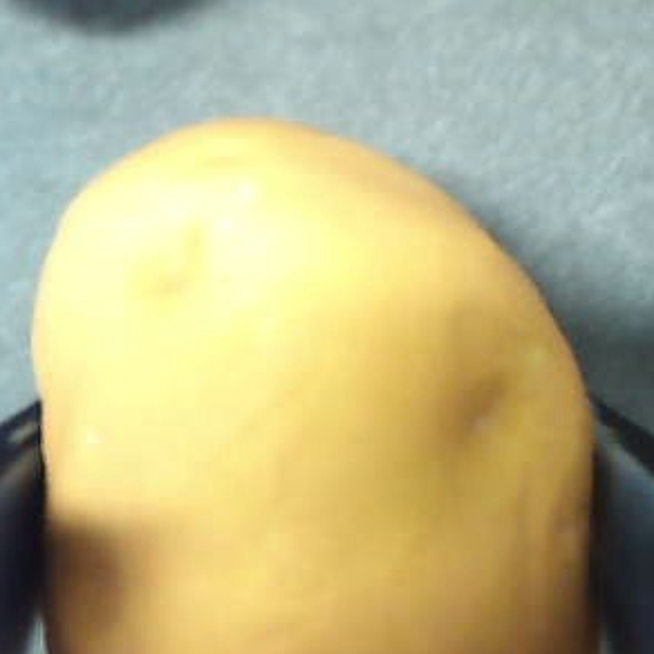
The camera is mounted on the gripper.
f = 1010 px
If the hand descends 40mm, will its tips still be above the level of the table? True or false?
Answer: false
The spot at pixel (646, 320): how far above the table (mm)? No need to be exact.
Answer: 0mm
